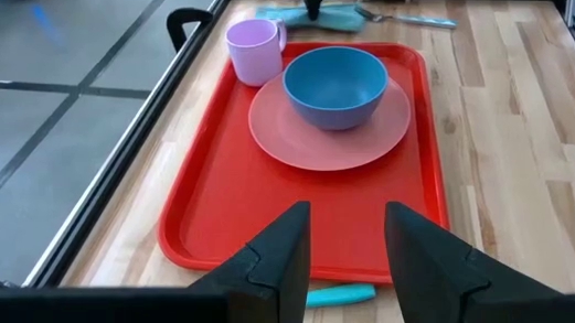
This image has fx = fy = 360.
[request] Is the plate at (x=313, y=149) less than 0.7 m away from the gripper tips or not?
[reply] Yes.
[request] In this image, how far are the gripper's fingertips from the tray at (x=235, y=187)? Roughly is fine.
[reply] 40 cm.
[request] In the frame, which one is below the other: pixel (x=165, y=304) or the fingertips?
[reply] Pixel (x=165, y=304).
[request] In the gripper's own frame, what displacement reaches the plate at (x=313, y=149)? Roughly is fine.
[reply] 2 cm to the left / 11 cm down / 40 cm forward.
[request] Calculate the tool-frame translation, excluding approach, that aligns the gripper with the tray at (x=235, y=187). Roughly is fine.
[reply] 13 cm to the left / 15 cm down.
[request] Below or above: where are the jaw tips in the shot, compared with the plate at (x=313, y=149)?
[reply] Below.
